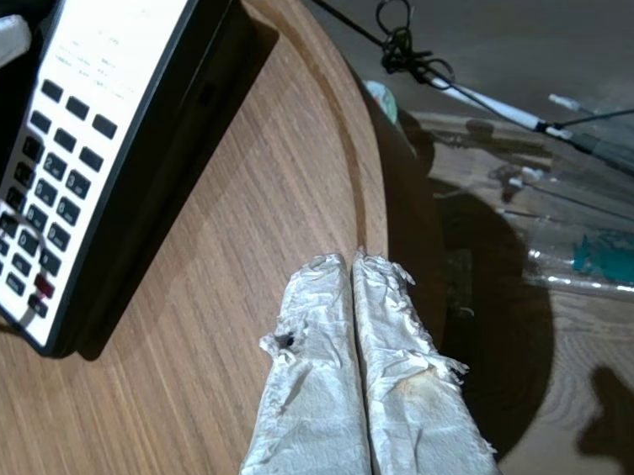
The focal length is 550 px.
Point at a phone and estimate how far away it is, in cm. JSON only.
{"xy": [140, 67], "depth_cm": 25.0}
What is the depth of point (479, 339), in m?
0.792
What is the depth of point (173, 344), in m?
0.297
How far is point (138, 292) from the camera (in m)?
0.307
